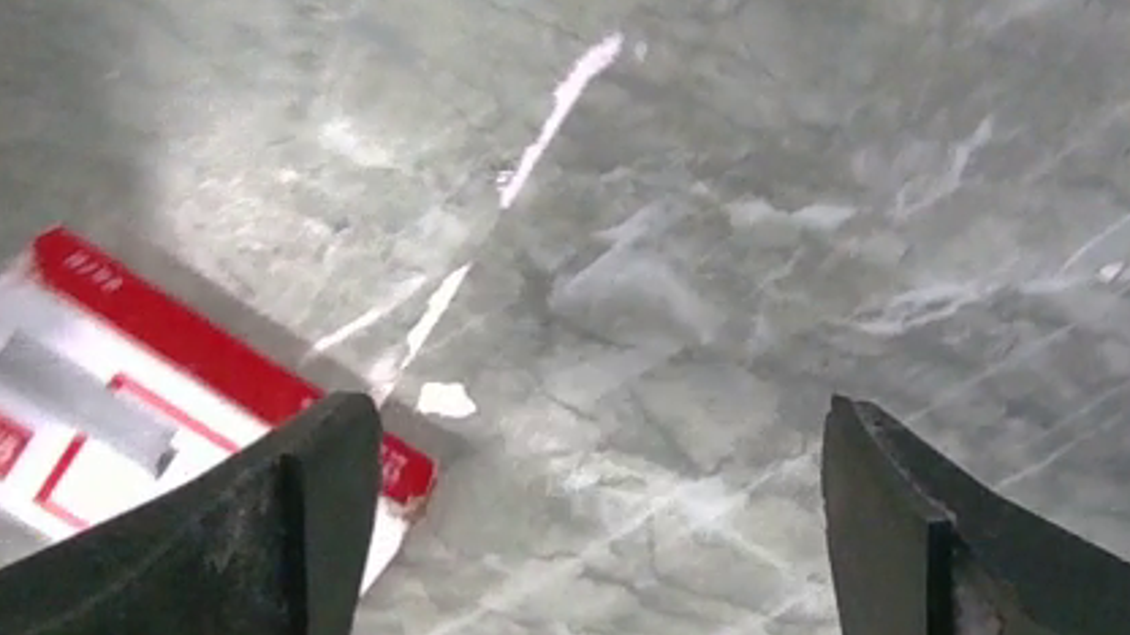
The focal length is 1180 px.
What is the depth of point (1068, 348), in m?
0.186
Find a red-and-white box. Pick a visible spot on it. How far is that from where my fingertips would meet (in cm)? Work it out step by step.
Where the fingertips would meet: at (597, 422), depth: about 14.9 cm
Red-and-white box: at (107, 389), depth: about 16.8 cm
Forward = object depth - fingertip depth = 16.8 - 14.9 = 1.9 cm
Right of the fingertips: about -7.1 cm
Down from the fingertips: about -0.2 cm
Total distance = sqrt(forward^2 + right^2 + down^2) = sqrt(1.9^2 + (-7.1)^2 + (-0.2)^2) = 7.4 cm
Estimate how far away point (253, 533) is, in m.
0.109
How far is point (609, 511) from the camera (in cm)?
19.5
